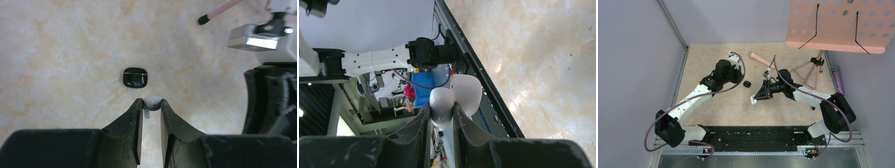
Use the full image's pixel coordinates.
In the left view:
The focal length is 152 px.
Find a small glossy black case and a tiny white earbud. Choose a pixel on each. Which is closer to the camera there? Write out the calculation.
Small glossy black case: at (135, 77), depth: about 32.0 cm
Tiny white earbud: at (152, 102), depth: about 13.6 cm
Compare the depths: 13.6 < 32.0
Closer: tiny white earbud
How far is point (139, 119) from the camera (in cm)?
12.1
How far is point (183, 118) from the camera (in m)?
0.350
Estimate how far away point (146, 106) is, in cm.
13.7
